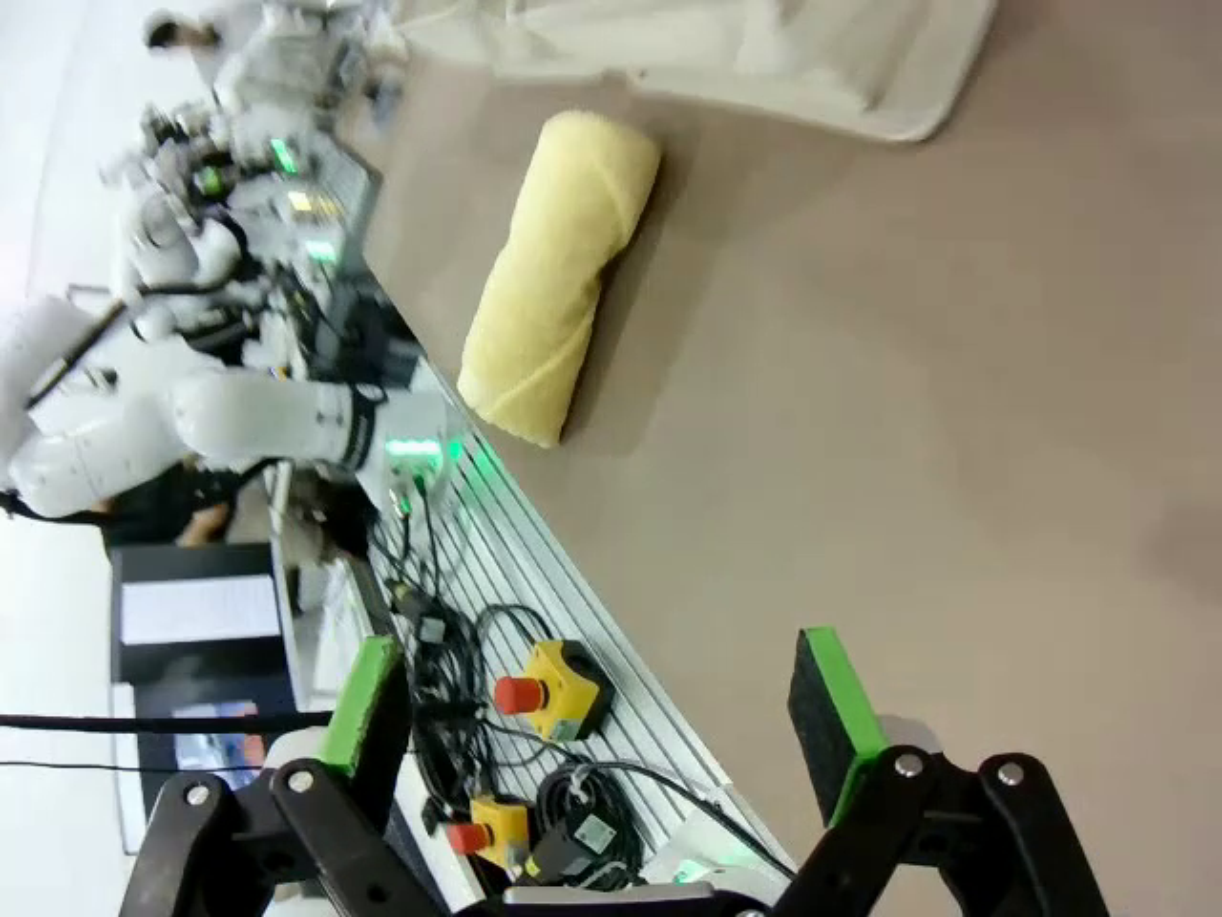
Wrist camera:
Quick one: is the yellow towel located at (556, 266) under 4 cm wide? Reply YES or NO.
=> NO
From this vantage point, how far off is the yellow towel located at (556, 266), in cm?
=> Approximately 41.5 cm
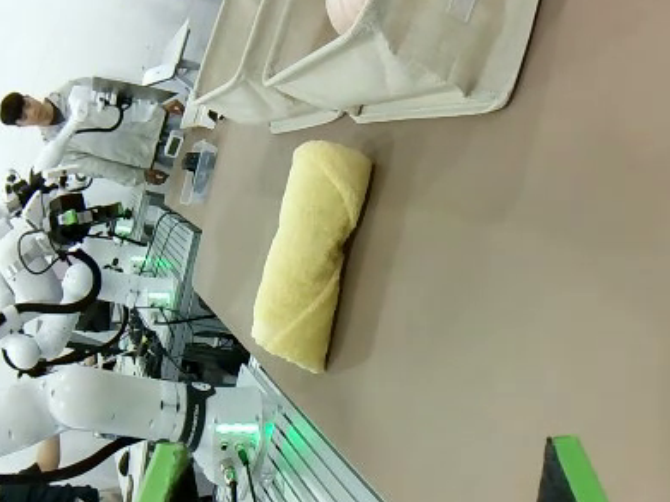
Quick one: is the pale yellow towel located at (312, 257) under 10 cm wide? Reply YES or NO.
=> YES
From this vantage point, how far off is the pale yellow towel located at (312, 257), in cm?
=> Approximately 58.5 cm
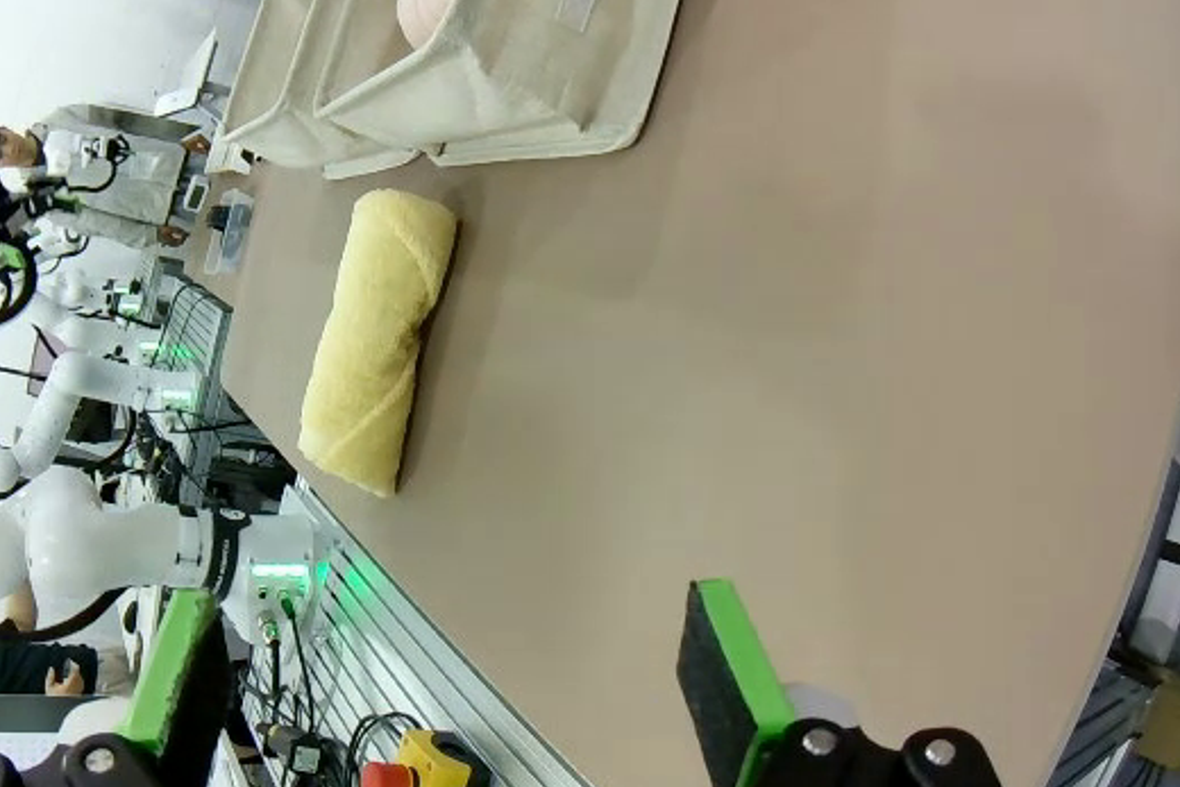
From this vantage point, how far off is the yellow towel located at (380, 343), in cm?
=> Approximately 58.5 cm
